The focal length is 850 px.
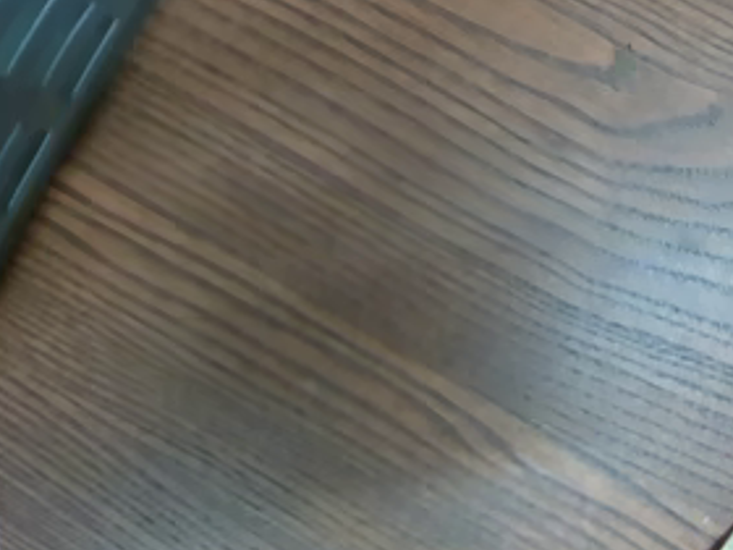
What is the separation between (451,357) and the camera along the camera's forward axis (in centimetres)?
28.1

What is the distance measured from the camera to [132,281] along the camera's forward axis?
29.0 centimetres

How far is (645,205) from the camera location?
0.896ft

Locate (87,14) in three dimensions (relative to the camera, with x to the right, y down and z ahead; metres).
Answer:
(-0.070, -0.065, 0.215)

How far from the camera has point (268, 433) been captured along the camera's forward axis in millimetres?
288

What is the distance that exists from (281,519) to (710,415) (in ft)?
0.478

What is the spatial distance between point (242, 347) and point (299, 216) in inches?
1.87

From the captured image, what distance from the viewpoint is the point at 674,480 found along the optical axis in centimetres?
27.6

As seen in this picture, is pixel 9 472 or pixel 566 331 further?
pixel 9 472

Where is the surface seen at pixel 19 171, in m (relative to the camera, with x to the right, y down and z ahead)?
(-0.093, -0.028, 0.235)

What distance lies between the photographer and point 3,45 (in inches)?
7.34

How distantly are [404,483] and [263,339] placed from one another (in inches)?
2.62

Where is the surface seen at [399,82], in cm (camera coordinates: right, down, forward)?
(1.1, -6.4, 27.9)

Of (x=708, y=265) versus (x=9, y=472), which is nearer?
(x=708, y=265)

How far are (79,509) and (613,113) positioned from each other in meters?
0.221

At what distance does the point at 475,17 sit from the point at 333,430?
0.474ft

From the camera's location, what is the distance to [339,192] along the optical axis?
0.282 meters

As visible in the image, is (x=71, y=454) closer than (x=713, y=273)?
No

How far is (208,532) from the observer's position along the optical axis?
292 mm

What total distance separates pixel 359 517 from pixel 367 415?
34mm

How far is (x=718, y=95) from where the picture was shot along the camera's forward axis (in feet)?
0.883
